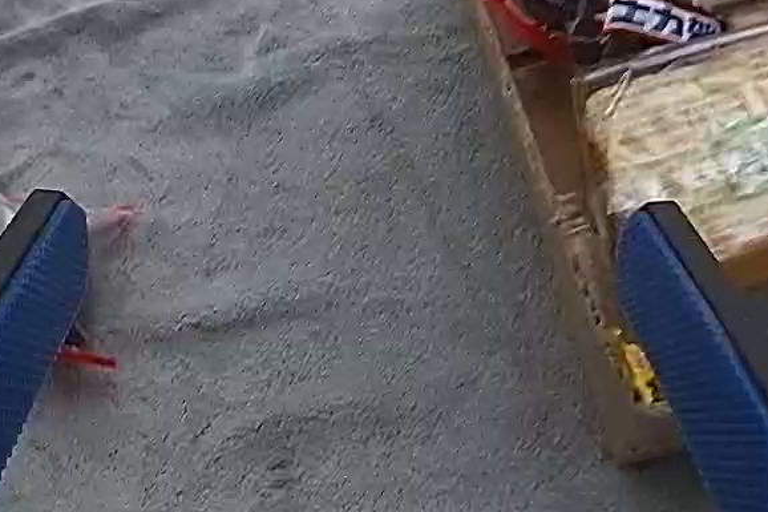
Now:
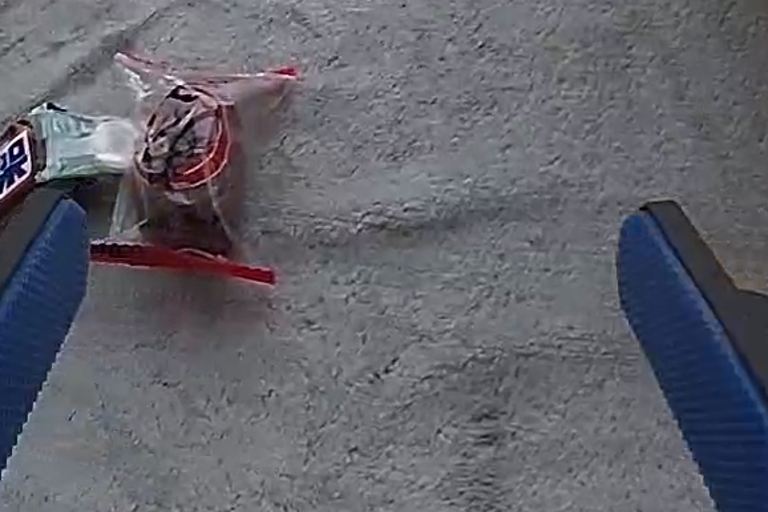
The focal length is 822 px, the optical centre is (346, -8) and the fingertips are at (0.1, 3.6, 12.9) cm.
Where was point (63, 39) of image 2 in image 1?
out of view
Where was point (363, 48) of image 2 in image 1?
[185, 189]
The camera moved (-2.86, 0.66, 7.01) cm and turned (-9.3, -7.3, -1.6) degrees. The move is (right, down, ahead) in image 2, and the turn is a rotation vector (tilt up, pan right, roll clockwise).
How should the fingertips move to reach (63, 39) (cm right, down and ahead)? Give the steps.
Same point in image 1: out of view, so can't triangulate
Depth by eye ~ 29.3 cm
Right of the camera ~ -10.6 cm
Down from the camera ~ 1.7 cm
Offset = (right, down, depth) - fingertips = (-10.6, 1.7, 29.3) - (0.1, 3.6, 12.9) = (-10.7, -1.9, 16.4) cm
Between the fingers? no
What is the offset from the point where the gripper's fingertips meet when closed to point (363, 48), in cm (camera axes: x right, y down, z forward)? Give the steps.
Same point in image 1: (185, 189)
Lens distortion: too large to triangulate
Depth by eye ~ 25.6 cm
Right of the camera = (x - centre x) * depth / focal length = (363 - 346) * 25.6 / 822 = 0.5 cm
Down from the camera = (y - centre y) * depth / focal length = (48 - (-8)) * 25.6 / 822 = 1.7 cm
Offset = (right, down, depth) - fingertips = (0.5, 1.7, 25.6) - (0.1, 3.6, 12.9) = (0.4, -1.9, 12.7) cm
Between the fingers? no
